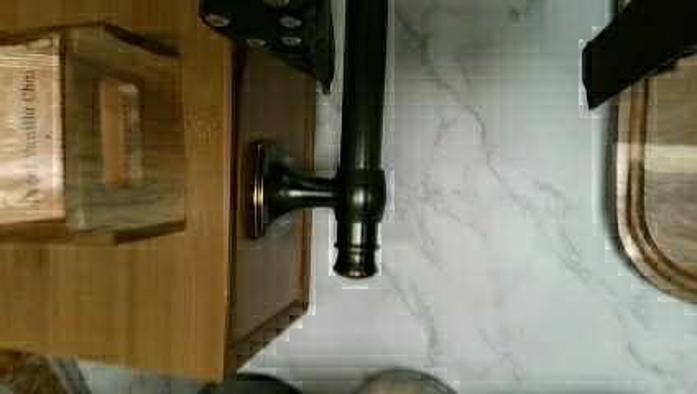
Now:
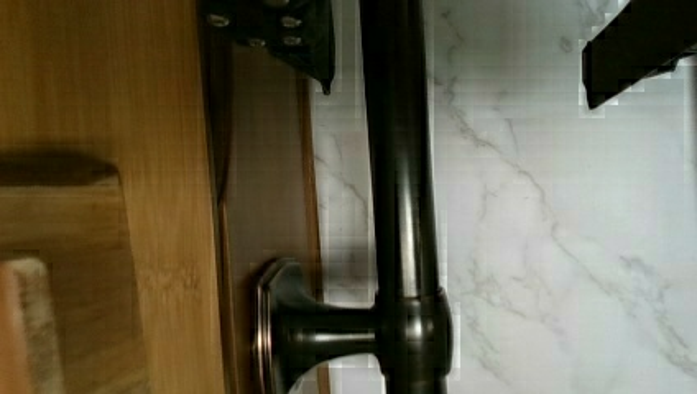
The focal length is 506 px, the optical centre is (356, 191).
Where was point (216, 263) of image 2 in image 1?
[232, 116]
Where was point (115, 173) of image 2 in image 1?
[177, 55]
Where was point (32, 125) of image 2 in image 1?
[130, 21]
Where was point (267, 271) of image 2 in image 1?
[266, 142]
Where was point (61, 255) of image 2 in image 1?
[145, 89]
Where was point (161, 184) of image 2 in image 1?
[204, 64]
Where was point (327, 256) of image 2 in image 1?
[317, 161]
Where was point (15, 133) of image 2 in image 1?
[119, 25]
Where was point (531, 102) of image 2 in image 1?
[484, 58]
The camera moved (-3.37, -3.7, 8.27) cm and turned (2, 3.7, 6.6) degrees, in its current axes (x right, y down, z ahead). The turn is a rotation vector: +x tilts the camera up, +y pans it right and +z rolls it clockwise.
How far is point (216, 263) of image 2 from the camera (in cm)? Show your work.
Same point in image 1: (232, 116)
Lens distortion: small
With the camera's turn undone = (232, 116) rotated by (-2, -3.7, -6.6) degrees = (190, 150)
Shift in y = 150 - 263 = -113 px
Pixels from centre = 150 - 191 = -41 px
Depth = (focal length * move down - pixels from centre * move ahead) / shift = (506 * (-3.7) - (-41) * 8.27) / (-113) = (-1872.2 - (-339.07)) / (-113) = -1533.13 / (-113) = 13.6 cm
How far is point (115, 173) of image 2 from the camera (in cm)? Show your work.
Same point in image 1: (177, 55)
Lens distortion: small
With the camera's turn undone = (177, 55) rotated by (-2, -3.7, -6.6) degrees = (127, 94)
Shift in y = 94 - 173 = -79 px
Pixels from centre = 94 - 191 = -97 px
Depth = (focal length * move down - pixels from centre * move ahead) / shift = (506 * (-3.7) - (-97) * 8.27) / (-79) = (-1872.2 - (-802.19)) / (-79) = -1070.01 / (-79) = 13.5 cm
